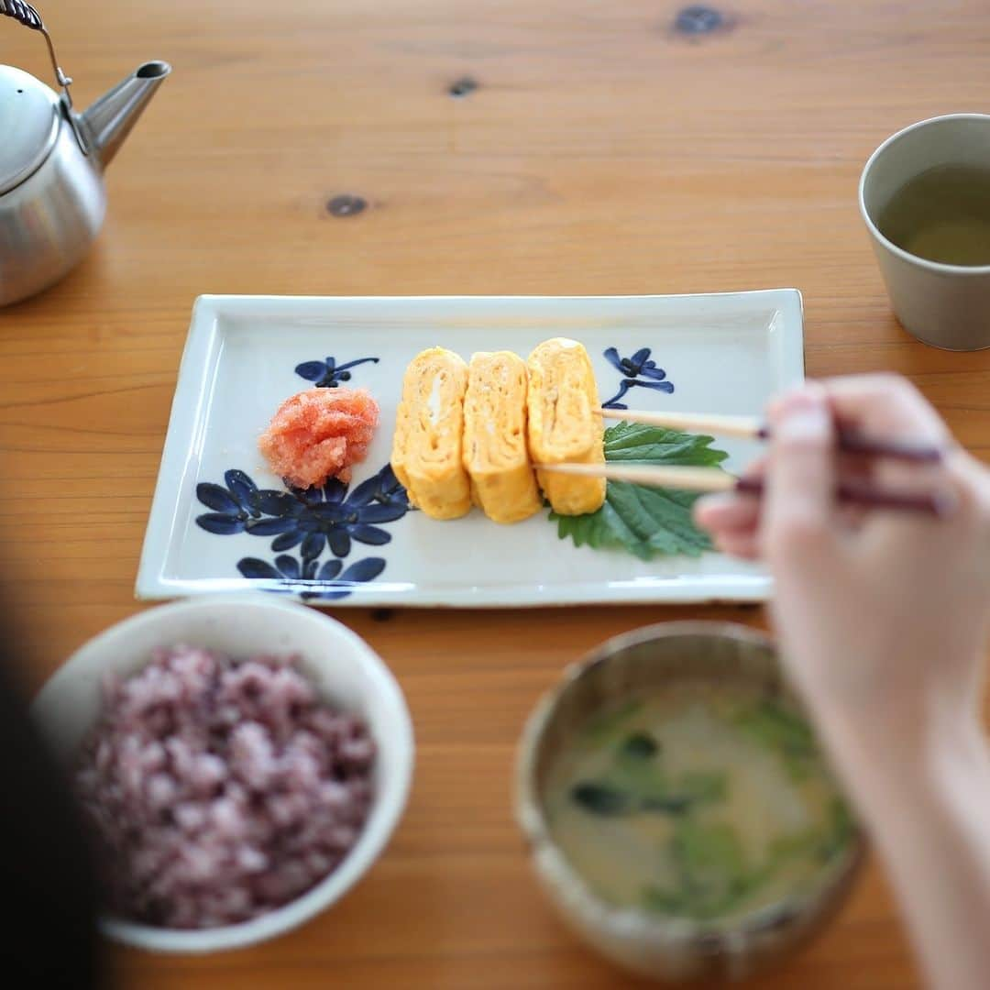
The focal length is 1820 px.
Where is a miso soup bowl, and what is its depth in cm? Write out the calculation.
Location: (638, 925)
Opposite edges: (617, 636), (715, 978)
Size in pixels = sqrt((715 - 617)**2 + (978 - 636)**2) = 356 px
Actual size ~ 10.3 cm
Depth = focal length * actual size / size in pixels = 1820 * 10.3 / 356 = 52.7 cm
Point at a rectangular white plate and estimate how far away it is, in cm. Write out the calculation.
Location: (423, 546)
Opposite edges: (161, 478), (800, 379)
Size in pixels = sqrt((800 - 161)**2 + (478 - 379)**2) = 647 px
Actual size ~ 26.4 cm
Depth = focal length * actual size / size in pixels = 1820 * 26.4 / 647 = 74.3 cm
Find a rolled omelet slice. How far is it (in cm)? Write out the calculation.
Location: (565, 423)
Opposite edges: (556, 336), (577, 515)
Size in pixels = sqrt((577 - 556)**2 + (515 - 336)**2) = 180 px
Actual size ~ 6.9 cm
Depth = focal length * actual size / size in pixels = 1820 * 6.9 / 180 = 69.8 cm
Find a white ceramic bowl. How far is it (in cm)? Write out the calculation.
Location: (246, 639)
Opposite edges: (118, 623), (388, 838)
Size in pixels = sqrt((388 - 118)**2 + (838 - 623)**2) = 345 px
Actual size ~ 11.5 cm
Depth = focal length * actual size / size in pixels = 1820 * 11.5 / 345 = 60.7 cm
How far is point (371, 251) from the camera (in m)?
0.829
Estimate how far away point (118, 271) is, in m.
0.835
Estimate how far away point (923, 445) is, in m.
0.515
